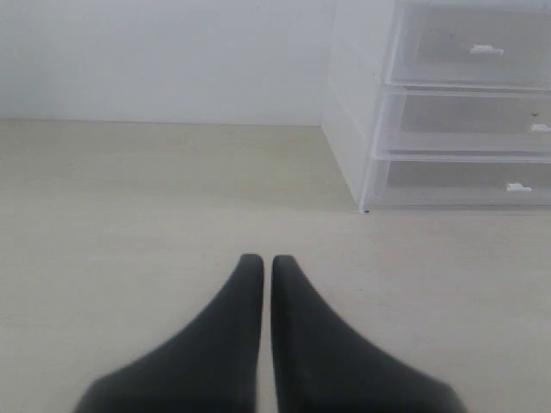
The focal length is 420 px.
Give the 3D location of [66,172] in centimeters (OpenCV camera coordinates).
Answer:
(-26.6, -1.9, 54.8)

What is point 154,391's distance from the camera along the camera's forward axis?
0.186 ft

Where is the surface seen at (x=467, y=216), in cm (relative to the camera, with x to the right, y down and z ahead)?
(22.9, 3.4, 50.5)

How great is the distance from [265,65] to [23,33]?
1.110ft

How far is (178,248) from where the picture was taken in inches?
16.81

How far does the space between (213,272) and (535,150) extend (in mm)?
382

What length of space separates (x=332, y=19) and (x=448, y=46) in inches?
9.78

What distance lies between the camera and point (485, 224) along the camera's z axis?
1.609 ft

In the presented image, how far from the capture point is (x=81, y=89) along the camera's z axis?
2.104 ft

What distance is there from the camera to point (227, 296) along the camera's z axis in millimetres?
96

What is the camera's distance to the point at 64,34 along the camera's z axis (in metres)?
0.60

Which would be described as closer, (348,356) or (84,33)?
(348,356)

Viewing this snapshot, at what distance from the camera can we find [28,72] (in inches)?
24.43

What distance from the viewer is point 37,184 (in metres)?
0.52

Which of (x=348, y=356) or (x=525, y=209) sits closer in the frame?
(x=348, y=356)

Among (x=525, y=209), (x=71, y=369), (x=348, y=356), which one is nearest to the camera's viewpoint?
(x=348, y=356)

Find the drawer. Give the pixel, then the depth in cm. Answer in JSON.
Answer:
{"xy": [470, 182], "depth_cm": 50.0}

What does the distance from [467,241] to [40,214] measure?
0.46 meters
